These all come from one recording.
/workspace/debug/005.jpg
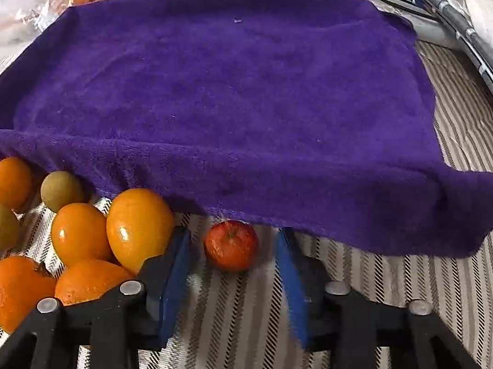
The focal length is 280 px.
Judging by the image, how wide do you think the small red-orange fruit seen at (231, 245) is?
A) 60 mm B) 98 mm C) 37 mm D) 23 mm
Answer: D
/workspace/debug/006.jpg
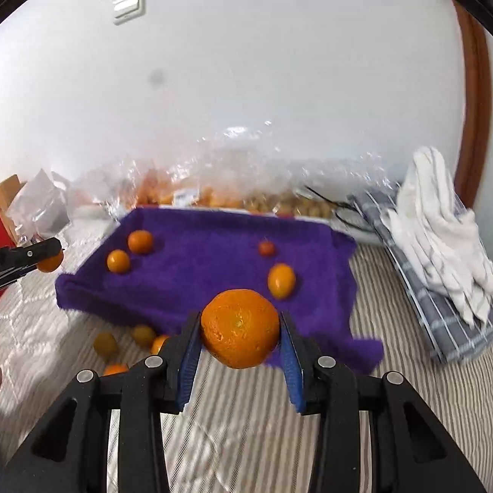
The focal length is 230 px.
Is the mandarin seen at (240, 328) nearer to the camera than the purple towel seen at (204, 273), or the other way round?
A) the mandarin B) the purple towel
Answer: A
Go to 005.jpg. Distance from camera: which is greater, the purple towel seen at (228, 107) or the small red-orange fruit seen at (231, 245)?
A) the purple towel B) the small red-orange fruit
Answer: A
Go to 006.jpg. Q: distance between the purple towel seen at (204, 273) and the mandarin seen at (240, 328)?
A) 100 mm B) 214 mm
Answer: B
